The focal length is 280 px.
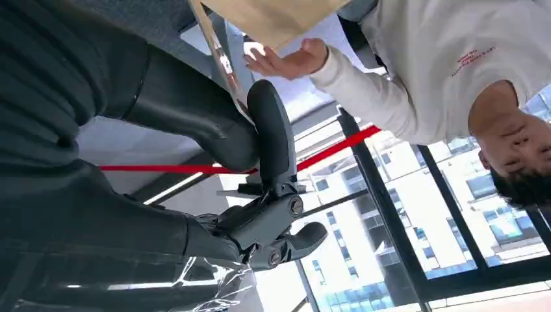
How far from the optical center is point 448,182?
2.951 meters

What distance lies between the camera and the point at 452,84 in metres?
0.778

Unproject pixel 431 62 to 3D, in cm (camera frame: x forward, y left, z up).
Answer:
(79.1, -44.0, 27.2)

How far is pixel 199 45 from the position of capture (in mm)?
1609

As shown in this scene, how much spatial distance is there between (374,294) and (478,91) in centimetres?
328.7

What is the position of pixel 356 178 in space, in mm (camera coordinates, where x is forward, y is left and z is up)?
(3613, -1034, -262)

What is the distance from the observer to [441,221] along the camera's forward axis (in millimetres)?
2972

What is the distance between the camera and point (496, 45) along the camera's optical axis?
0.737 metres

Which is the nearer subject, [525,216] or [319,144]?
[525,216]

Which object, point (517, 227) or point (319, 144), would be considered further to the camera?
point (319, 144)

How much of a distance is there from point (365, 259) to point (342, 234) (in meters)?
0.401

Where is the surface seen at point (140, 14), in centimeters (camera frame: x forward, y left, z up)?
(130.9, 63.6, 67.4)

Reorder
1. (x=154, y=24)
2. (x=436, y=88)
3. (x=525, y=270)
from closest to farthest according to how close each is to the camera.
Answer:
(x=436, y=88) → (x=154, y=24) → (x=525, y=270)

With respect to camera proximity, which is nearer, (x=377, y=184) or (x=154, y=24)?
(x=154, y=24)

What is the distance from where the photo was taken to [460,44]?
0.763 metres

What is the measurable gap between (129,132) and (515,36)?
2.331m

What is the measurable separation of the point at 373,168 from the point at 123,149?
8.544 feet

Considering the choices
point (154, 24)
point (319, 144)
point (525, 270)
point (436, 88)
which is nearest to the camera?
point (436, 88)

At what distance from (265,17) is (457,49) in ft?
1.861

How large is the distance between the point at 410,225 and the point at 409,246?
22.8cm

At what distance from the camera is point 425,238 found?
9.958ft

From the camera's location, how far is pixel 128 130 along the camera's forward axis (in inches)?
86.34

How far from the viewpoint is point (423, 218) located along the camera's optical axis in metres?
3.060
